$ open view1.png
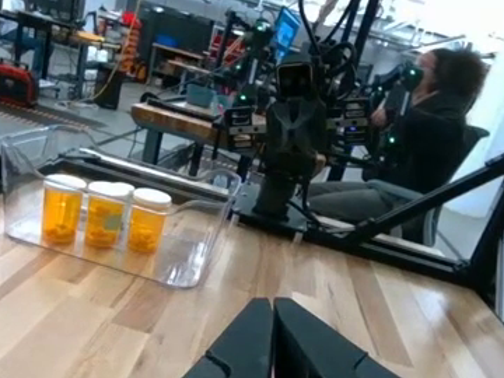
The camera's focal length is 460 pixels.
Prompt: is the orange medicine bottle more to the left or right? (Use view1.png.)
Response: left

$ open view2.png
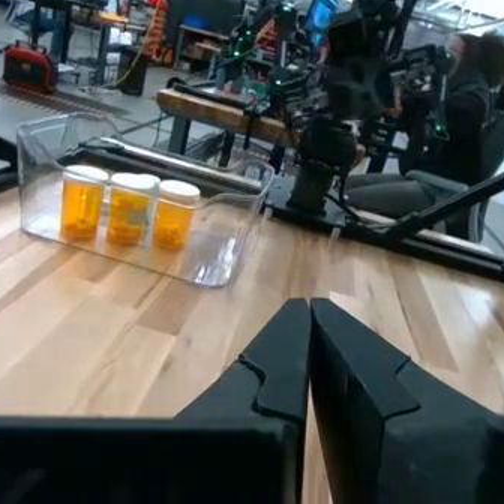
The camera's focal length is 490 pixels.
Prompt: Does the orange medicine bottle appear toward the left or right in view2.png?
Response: left

